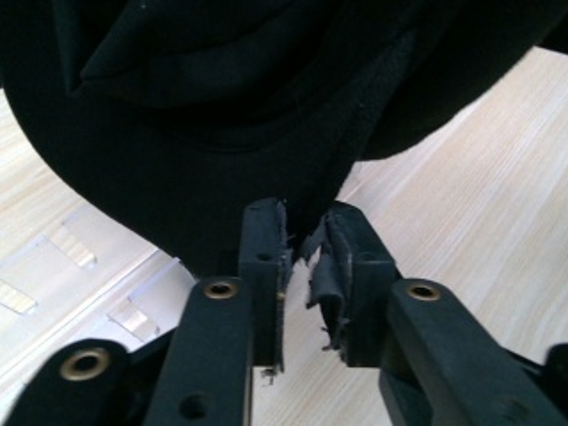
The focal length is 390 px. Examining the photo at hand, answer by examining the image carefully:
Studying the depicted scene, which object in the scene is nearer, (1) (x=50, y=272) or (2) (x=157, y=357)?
(2) (x=157, y=357)

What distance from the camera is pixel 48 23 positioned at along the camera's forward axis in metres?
0.14

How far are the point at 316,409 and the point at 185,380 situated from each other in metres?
0.17

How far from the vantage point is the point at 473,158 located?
0.31 meters

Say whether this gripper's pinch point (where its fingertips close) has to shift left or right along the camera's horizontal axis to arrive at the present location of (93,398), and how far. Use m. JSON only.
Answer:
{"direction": "left", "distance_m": 0.031}

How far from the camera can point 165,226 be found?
0.571 feet

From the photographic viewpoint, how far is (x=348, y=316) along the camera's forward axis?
0.08 metres

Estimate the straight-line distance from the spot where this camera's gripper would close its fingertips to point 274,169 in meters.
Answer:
0.03

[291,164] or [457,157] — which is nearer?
[291,164]

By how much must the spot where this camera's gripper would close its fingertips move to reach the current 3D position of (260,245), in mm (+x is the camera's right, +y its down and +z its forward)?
(-10, 0, -27)

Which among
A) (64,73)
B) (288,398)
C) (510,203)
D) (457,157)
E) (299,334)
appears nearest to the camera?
(64,73)

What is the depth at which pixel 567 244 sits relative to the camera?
0.839 ft

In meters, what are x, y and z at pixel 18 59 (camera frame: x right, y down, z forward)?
(-0.105, -0.061, 0.147)

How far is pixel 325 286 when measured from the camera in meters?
0.09

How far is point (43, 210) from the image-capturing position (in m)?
0.30

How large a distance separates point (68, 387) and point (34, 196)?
1.028 ft

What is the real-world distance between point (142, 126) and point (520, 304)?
230mm

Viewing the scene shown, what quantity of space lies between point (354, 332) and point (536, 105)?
0.35 meters

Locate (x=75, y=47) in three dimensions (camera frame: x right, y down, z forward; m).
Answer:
(-0.082, -0.065, 0.147)

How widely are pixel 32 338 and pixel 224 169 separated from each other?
0.18 metres

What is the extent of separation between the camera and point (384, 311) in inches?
3.15

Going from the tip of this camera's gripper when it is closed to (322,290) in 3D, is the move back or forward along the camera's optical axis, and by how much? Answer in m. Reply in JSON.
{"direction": "back", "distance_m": 0.029}

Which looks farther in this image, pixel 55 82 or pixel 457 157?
pixel 457 157

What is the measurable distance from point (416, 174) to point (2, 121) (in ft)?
1.31

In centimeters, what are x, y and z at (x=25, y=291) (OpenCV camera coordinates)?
(-16.6, 5.1, 24.0)

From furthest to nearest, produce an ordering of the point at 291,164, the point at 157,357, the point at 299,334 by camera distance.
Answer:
the point at 299,334
the point at 291,164
the point at 157,357

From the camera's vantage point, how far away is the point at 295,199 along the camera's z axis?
0.12 meters
